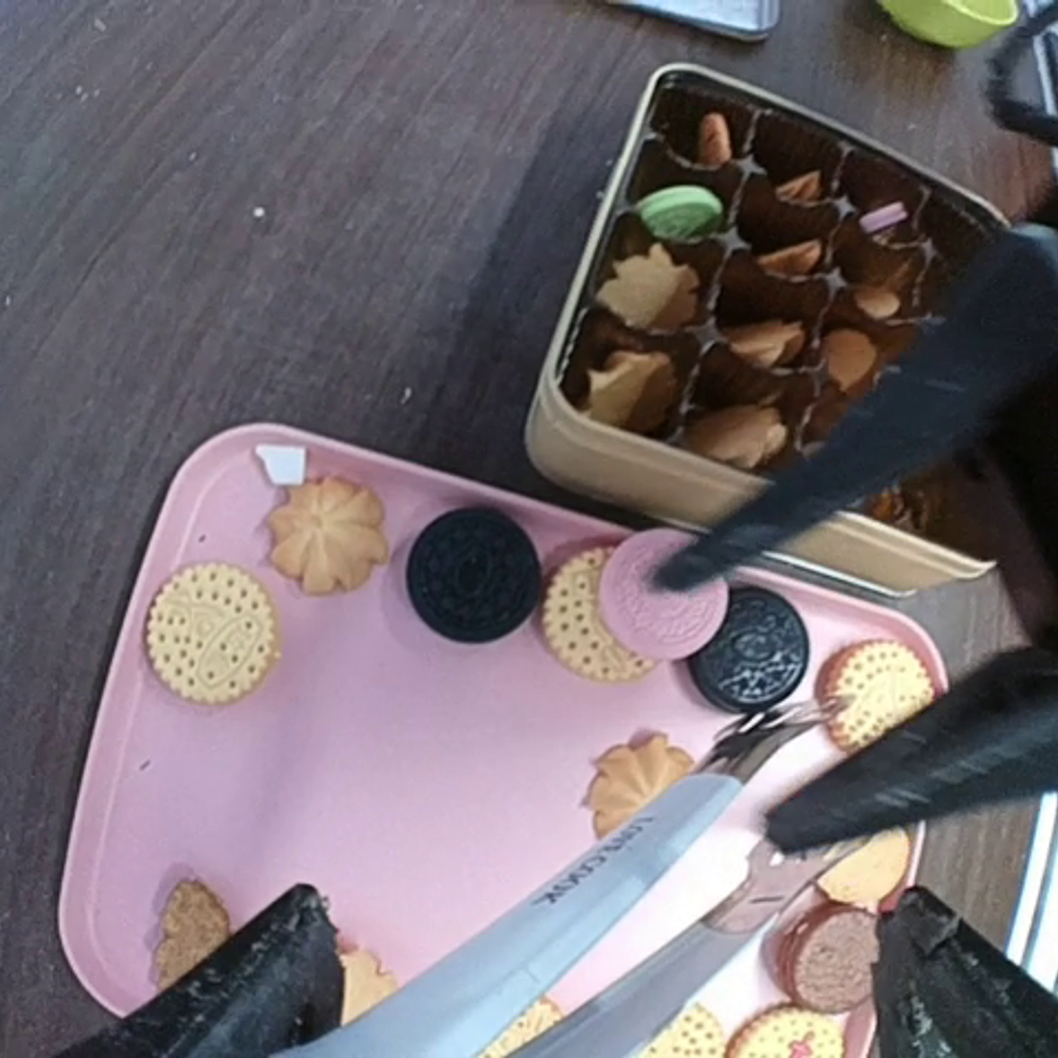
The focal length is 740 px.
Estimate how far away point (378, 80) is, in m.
0.300
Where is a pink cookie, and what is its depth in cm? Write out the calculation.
Location: (653, 622)
Endpoints: (619, 545), (700, 650)
Apparent size = sqrt((700 - 619)^2 + (650 - 545)^2) = 133 px
Real size: about 4.5 cm
Depth = focal length * real size / apparent size = 740 * 4.5 / 133 = 25.0 cm
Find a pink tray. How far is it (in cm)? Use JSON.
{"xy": [389, 743], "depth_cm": 23.9}
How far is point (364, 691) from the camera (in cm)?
24.1
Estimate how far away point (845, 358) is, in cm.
26.7
